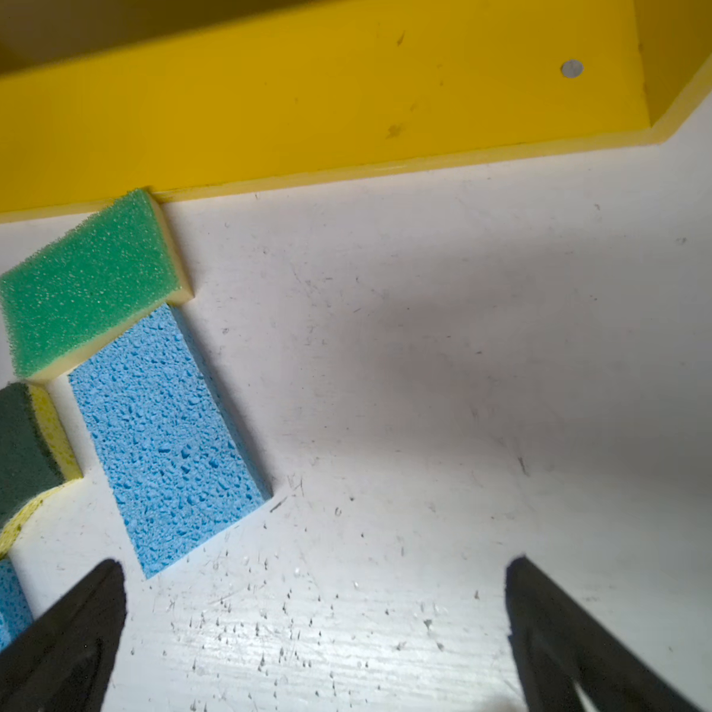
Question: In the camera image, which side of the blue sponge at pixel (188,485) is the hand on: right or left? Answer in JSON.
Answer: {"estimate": "right"}

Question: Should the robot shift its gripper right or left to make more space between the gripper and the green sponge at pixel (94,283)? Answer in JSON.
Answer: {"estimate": "right"}

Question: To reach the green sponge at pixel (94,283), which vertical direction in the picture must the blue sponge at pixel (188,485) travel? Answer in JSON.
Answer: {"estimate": "up"}

